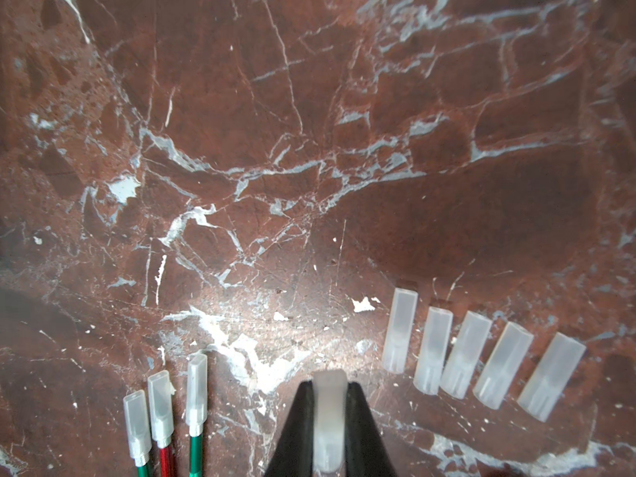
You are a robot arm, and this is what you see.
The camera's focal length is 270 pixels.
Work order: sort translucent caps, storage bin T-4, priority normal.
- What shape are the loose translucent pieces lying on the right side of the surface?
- Short, narrow tubes
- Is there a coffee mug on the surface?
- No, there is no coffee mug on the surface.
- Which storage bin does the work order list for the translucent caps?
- Bin T-4
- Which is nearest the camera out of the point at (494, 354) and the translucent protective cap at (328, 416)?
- the translucent protective cap at (328, 416)
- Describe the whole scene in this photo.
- A reddish-brown, marble-like surface with pale veins is seen from above. Five loose translucent tubes lie in a row at the lower right, and three thin green or red items with translucent covers are at the lower left. A dark gripper at the bottom centre holds another translucent piece.
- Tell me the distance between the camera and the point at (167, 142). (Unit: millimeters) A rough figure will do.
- 157 mm
